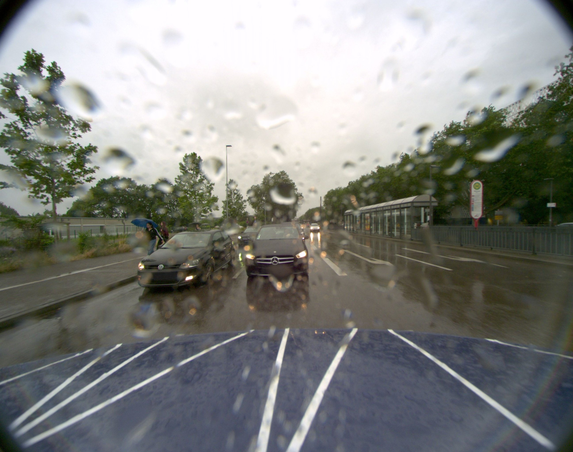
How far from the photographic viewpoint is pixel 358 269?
6.86 meters

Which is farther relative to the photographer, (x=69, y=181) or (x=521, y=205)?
(x=521, y=205)

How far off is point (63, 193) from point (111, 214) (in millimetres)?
67092

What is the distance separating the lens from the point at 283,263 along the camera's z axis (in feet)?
16.4

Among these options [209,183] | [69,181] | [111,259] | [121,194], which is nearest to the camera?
[69,181]

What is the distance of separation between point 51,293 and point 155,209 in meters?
58.1

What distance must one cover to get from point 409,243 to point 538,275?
6.30 metres

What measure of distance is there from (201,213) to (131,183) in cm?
5501

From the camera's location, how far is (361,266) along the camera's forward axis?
23.9 feet

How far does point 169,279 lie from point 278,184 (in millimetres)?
60699

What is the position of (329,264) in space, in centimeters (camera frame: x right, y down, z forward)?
(163, 142, 783)

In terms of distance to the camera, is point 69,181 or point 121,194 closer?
point 69,181

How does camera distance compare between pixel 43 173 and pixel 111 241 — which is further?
pixel 111 241

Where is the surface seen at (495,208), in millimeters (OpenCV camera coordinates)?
(34318, -3207, 33274)

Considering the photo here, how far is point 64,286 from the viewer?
5.41 m

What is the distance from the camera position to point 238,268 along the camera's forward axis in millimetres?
7872

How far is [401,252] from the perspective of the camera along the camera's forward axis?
9.96 meters

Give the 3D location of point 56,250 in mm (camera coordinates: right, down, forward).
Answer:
(-9861, 959, 8591)

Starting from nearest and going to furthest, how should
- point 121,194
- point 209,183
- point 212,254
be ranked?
point 212,254 < point 209,183 < point 121,194

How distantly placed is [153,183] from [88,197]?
2282 inches

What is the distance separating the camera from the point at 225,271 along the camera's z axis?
24.2 feet

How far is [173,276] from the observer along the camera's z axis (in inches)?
179

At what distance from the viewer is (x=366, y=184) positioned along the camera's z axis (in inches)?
2389
